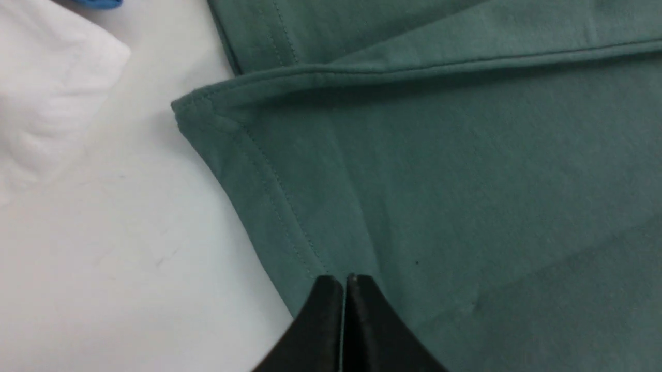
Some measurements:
[request] Where in the image do you see a stitched hem, and how far from the camera (in cm)?
[reply] (268, 207), 18.1 cm
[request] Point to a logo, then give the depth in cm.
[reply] There isn't a logo in this view.
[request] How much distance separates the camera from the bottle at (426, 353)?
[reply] I can't see the bottle here.
